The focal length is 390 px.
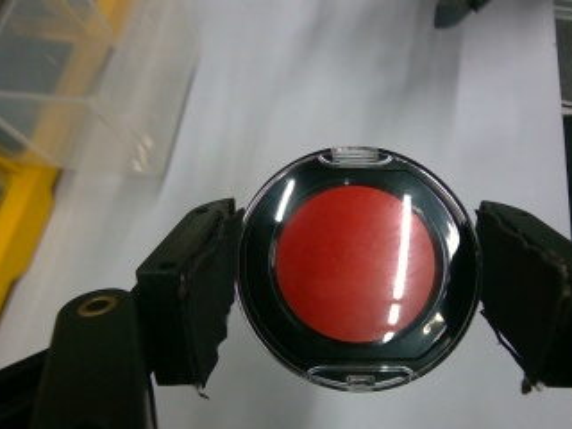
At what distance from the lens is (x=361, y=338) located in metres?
0.076

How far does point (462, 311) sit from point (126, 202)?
24.8 centimetres

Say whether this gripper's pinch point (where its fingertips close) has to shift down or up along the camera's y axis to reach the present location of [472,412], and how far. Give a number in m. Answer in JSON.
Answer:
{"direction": "down", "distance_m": 0.102}

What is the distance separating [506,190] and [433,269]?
0.207 m

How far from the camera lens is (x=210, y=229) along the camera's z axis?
8.3 cm

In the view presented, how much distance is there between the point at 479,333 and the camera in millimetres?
218

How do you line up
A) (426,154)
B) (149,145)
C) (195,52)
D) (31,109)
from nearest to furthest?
(31,109), (149,145), (426,154), (195,52)

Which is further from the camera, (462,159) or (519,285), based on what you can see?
(462,159)

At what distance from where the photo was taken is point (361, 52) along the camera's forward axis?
0.304m

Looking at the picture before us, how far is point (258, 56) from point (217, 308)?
27.3 centimetres

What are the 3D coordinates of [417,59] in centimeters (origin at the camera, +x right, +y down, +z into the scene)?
(10.3, -12.2, 29.6)

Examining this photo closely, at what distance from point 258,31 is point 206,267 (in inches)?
11.62

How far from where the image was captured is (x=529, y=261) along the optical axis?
7.0 cm

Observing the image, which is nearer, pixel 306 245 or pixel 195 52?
pixel 306 245

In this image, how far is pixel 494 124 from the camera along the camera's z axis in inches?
10.55

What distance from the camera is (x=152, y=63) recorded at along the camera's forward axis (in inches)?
9.25

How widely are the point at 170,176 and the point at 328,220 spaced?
0.216 meters

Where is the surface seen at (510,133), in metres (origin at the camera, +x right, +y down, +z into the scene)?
(0.161, -0.058, 0.264)

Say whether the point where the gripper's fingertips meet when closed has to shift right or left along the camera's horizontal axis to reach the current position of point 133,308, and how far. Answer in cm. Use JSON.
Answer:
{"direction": "left", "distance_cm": 4.5}

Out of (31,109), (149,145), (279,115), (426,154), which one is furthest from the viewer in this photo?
(279,115)

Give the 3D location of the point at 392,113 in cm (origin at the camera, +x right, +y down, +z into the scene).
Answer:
(7.9, -7.5, 28.0)

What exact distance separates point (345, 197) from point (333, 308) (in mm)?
25

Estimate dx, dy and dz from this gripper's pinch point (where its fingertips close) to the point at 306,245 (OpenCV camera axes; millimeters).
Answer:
(-16, 0, -27)

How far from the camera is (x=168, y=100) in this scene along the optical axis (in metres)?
0.276

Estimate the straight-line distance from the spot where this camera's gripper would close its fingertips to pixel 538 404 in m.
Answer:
0.179

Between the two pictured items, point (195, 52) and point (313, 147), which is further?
point (195, 52)

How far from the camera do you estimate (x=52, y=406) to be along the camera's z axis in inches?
1.89
